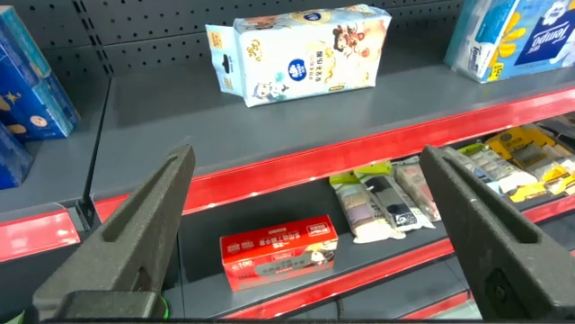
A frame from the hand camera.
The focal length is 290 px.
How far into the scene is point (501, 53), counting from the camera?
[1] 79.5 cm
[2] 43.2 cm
2
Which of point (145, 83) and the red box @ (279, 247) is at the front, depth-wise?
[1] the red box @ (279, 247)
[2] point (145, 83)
2
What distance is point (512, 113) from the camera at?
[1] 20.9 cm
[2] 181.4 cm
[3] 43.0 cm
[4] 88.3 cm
3
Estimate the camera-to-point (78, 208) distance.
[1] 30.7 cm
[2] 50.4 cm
1
